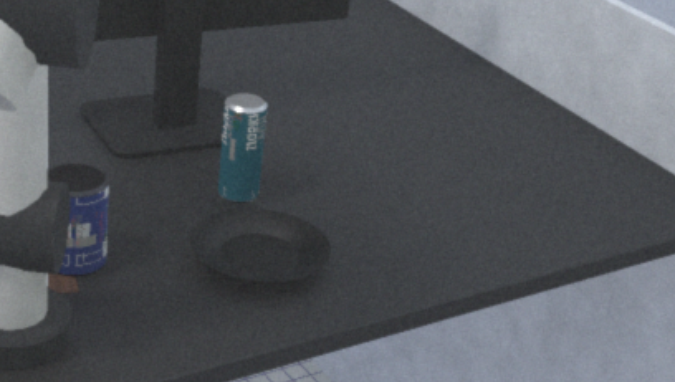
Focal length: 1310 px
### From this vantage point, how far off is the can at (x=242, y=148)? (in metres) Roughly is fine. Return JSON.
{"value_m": 1.6}

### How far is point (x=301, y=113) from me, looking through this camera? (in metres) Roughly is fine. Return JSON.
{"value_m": 1.9}

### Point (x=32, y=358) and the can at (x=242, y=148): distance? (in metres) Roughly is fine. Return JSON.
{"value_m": 0.4}

